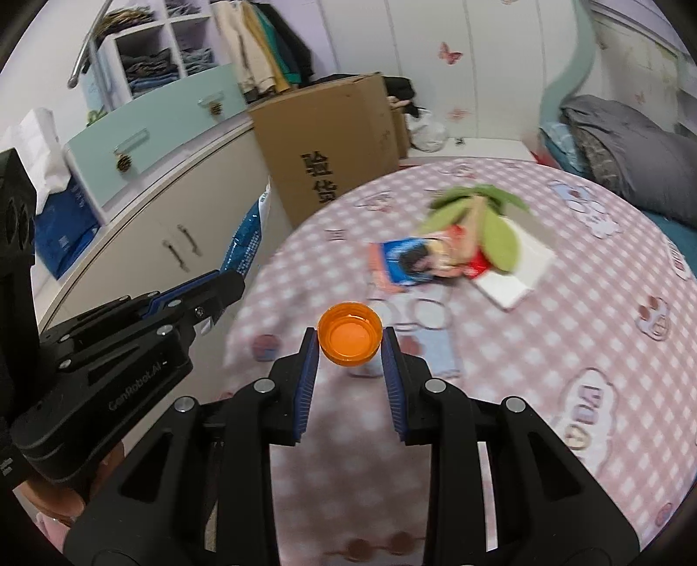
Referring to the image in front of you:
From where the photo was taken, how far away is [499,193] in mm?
214

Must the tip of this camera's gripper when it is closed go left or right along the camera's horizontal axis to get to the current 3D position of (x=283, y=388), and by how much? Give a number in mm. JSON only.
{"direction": "left", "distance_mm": 23}

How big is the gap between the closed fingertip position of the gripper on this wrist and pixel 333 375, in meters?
0.07

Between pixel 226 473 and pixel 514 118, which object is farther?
pixel 514 118

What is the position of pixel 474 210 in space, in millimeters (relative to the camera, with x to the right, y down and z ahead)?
(112, -52, 221)

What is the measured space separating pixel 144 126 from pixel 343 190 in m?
0.75

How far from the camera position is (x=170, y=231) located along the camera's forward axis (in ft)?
2.13

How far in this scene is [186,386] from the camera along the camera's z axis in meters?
0.71

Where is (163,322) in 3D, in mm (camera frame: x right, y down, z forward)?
(-73, 21, 85)

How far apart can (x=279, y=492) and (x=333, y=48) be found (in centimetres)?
166.1

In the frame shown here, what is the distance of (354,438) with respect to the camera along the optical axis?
0.483 ft

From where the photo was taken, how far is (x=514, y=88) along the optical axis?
0.96 meters

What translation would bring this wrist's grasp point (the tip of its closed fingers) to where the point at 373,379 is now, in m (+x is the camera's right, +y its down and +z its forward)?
(0.015, 0.041, 0.046)

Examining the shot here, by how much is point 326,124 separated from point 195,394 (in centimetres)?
101.4

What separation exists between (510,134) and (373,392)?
1554 millimetres

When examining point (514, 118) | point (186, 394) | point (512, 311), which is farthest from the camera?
point (514, 118)

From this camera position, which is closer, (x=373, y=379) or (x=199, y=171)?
(x=373, y=379)

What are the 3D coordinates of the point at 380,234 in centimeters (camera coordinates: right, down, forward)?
(3.3, -3.6, 29.1)

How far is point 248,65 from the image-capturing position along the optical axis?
2.672 feet

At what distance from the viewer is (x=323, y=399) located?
17.2cm

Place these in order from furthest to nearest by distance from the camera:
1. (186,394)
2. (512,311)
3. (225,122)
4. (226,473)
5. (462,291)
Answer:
1. (225,122)
2. (186,394)
3. (462,291)
4. (512,311)
5. (226,473)

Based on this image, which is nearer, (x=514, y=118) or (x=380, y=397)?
(x=380, y=397)

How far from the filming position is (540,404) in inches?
5.00

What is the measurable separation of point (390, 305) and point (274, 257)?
155 millimetres

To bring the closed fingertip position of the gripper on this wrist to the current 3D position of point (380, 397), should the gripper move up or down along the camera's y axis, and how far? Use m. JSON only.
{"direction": "down", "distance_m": 0.050}

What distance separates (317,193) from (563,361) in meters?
0.99

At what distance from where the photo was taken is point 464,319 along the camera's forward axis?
7.57 inches
